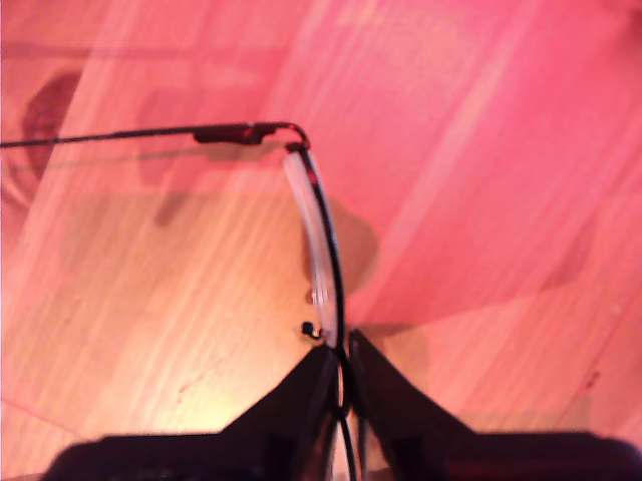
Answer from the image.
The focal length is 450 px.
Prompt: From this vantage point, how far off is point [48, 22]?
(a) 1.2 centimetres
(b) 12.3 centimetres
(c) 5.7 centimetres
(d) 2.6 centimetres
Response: b

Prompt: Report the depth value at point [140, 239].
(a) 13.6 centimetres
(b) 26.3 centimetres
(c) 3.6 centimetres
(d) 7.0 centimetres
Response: a

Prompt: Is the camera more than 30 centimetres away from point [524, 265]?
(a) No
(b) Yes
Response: a

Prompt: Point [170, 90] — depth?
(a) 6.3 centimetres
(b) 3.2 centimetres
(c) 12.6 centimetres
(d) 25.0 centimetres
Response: c

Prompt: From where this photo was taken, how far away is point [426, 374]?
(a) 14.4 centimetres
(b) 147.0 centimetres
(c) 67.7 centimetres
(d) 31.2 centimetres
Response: a

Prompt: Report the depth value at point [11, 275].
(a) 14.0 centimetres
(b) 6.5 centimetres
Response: a

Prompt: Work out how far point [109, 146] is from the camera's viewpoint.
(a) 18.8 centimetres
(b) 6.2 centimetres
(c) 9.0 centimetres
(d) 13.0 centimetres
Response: d

